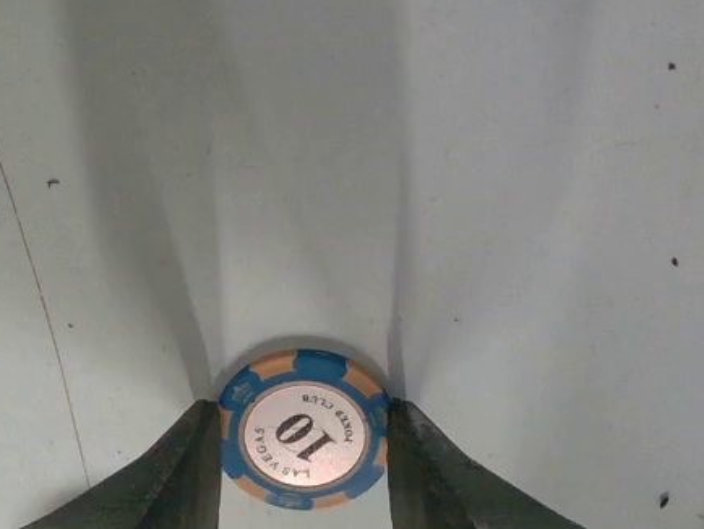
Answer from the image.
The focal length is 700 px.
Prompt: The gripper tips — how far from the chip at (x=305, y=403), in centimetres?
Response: 0.4 cm

